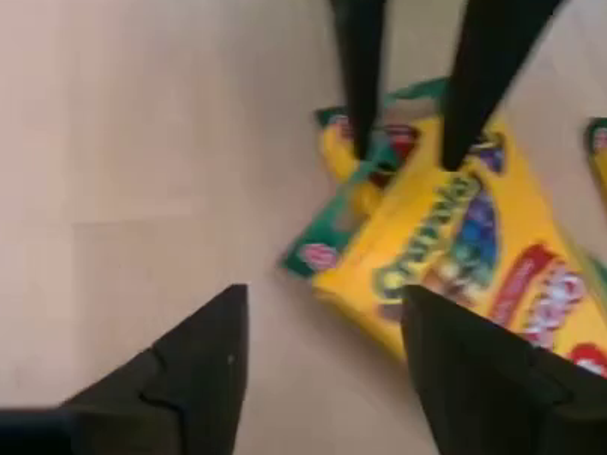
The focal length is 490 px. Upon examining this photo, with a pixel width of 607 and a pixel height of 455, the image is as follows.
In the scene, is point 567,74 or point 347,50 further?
point 567,74

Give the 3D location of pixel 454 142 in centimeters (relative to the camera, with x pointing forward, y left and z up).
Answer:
(15.8, -4.8, 2.7)

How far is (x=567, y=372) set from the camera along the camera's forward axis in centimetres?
6.9

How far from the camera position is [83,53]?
0.166 metres

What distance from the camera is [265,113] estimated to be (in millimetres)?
177

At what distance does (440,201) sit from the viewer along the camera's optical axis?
6.28 inches

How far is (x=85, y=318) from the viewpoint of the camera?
0.137 m

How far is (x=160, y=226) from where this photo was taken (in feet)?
0.499

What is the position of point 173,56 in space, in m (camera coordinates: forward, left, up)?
(0.175, 0.047, 0.062)

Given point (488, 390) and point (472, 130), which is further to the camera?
point (472, 130)

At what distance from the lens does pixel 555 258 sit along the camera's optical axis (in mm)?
167

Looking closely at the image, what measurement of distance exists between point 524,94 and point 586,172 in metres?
0.043

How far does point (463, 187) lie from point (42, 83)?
5.65 inches

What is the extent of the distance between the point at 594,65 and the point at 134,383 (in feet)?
0.846

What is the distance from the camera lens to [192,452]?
0.204 feet

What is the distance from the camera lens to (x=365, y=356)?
6.16 inches

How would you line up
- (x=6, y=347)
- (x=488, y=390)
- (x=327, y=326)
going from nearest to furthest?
(x=488, y=390) → (x=6, y=347) → (x=327, y=326)

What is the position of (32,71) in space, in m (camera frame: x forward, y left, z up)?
(0.159, 0.090, 0.052)

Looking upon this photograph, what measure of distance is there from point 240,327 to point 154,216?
0.076 metres

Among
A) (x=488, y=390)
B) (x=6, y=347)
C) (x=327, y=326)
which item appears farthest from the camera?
(x=327, y=326)

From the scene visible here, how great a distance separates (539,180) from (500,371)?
15.5 centimetres

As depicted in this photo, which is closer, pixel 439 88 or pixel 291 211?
pixel 291 211

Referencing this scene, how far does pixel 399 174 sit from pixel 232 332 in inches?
3.87
